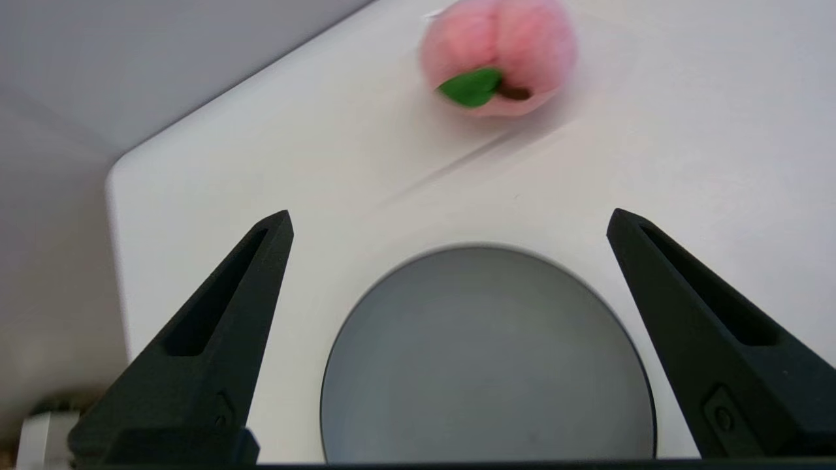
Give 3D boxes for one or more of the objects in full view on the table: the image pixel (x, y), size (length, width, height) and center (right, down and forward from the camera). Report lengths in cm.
- gray round plate: [475, 354]; [21.9, 14.4, 2.2]; [3.8, 8.5, 30.2] cm

